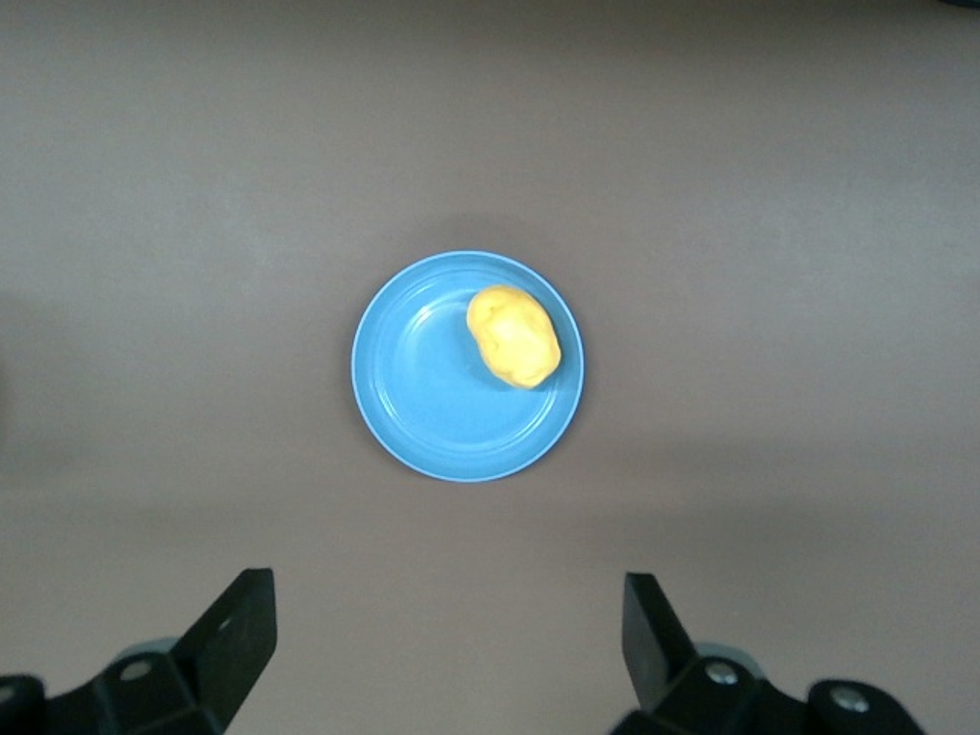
Which way must you shift to be aligned with the light-blue plate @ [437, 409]: left or right? left
How far forward, along the gripper's axis, is the light-blue plate from the tips of the jaws? Give it in centimeters. Just the number. 35.6
